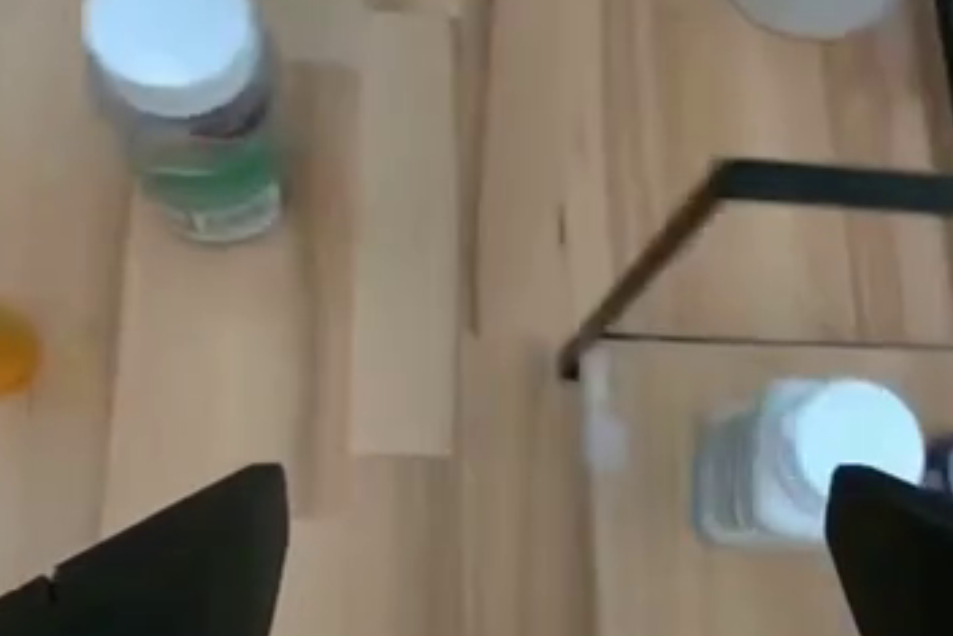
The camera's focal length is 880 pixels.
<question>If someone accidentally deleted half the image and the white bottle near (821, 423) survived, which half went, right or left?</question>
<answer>left</answer>
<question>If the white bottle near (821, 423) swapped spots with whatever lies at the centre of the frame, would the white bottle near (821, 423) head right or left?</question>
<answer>left</answer>
